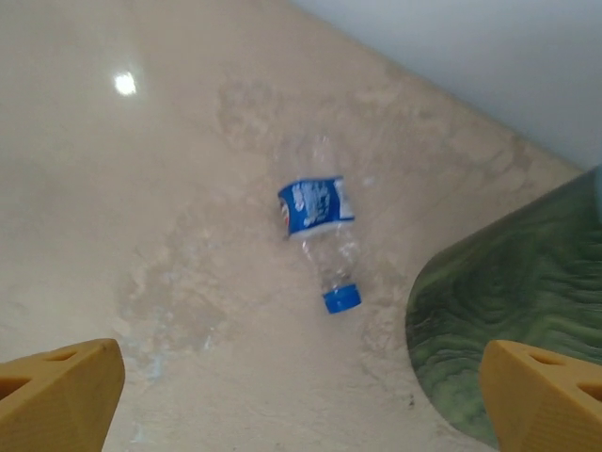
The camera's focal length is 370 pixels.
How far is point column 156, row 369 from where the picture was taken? It's about 28.8 cm away.
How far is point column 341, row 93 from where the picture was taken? It's about 40.5 cm away.
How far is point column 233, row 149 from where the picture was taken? It's about 35.8 cm away.
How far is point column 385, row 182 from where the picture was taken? It's about 38.2 cm away.
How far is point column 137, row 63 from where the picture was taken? It's about 36.5 cm away.
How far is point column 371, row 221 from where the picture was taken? It's about 36.5 cm away.
